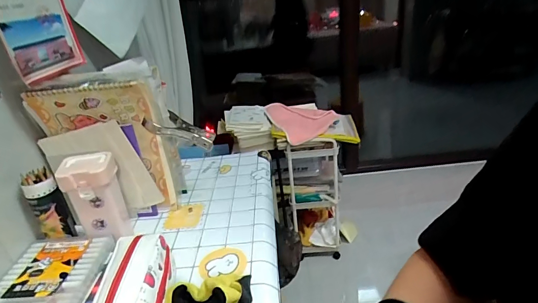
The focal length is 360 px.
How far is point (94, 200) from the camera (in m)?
0.586
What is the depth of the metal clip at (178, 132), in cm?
69.5
